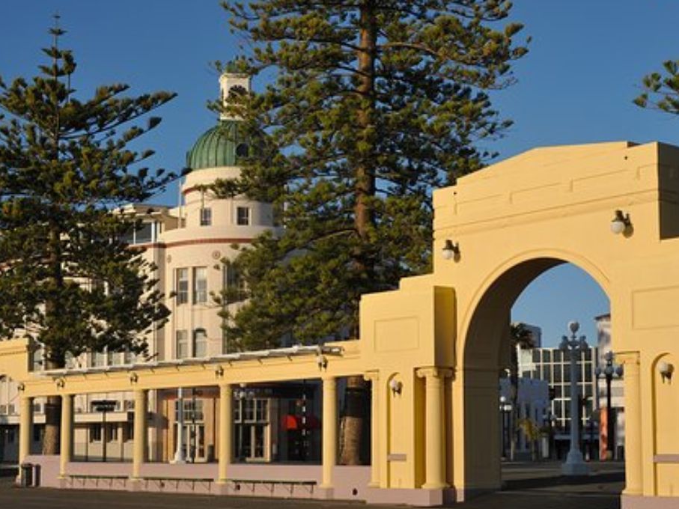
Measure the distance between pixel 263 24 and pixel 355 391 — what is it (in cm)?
1042

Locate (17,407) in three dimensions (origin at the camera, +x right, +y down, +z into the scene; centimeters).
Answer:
(-1844, 877, 7718)

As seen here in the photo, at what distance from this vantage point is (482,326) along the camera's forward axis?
90.6ft

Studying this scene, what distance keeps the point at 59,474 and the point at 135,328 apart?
30.4ft

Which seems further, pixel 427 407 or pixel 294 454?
pixel 294 454

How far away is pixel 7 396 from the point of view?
257 feet

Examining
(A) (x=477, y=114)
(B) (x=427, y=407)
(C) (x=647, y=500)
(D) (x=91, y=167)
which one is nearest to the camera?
(C) (x=647, y=500)

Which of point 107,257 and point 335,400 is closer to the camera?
point 335,400

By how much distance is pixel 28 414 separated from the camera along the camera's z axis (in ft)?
144

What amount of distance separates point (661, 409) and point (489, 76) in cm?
1672

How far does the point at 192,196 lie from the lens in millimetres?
69140

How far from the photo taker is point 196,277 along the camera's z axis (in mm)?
67260

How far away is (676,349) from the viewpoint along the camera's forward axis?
22.1 meters

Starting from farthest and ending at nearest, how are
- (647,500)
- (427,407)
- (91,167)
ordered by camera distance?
(91,167) → (427,407) → (647,500)

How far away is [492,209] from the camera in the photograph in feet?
87.0

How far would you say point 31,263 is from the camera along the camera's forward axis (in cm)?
4877

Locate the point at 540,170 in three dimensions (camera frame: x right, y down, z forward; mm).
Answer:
(3797, -1594, 25402)

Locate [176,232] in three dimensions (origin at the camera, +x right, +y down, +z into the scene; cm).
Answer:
(-820, -111, 6765)

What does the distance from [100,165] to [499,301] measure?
81.1 feet

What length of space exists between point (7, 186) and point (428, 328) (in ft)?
83.1

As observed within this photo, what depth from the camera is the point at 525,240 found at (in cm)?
2570

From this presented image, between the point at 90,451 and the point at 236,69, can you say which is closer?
the point at 236,69

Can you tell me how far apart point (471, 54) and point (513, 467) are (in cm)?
1827
